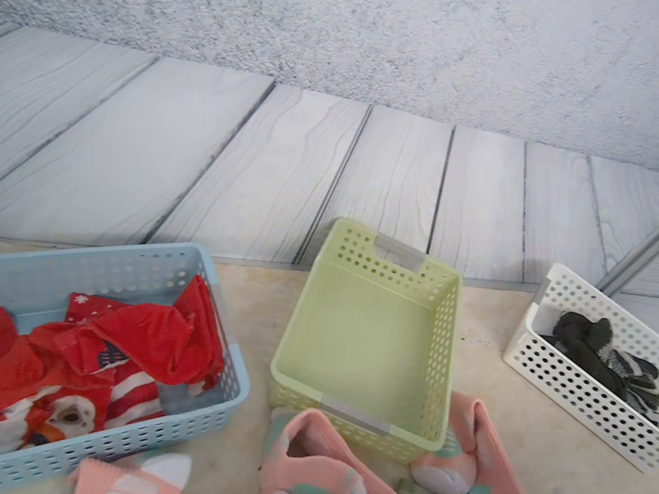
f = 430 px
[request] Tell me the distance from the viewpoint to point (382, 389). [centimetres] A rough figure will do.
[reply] approx. 56 centimetres
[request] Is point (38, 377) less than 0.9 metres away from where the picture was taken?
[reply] yes
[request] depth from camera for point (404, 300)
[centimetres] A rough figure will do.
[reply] approx. 68 centimetres
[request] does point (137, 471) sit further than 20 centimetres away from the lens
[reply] yes
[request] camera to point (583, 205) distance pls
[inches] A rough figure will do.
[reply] approx. 29 inches
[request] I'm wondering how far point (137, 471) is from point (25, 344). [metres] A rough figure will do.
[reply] approx. 0.16 metres
